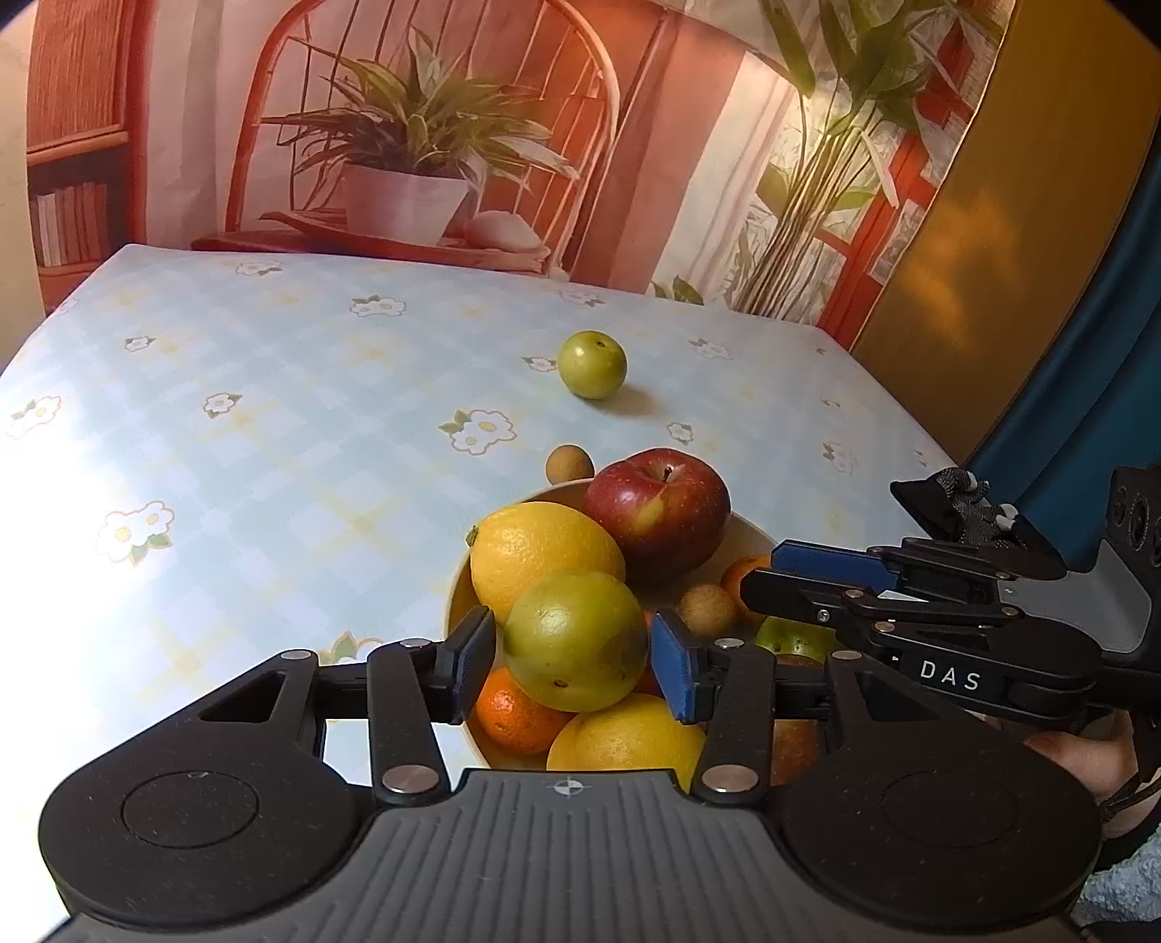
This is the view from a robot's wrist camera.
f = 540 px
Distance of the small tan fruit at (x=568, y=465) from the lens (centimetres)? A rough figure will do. 29cm.
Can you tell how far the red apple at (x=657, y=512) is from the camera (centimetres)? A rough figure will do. 23cm.
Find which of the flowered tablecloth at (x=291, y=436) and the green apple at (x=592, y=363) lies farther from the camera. The green apple.
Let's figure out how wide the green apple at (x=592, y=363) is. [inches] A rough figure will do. 2in.
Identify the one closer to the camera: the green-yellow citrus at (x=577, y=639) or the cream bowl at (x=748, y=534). The green-yellow citrus.
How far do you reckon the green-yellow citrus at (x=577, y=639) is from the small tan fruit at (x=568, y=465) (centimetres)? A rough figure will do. 16cm.
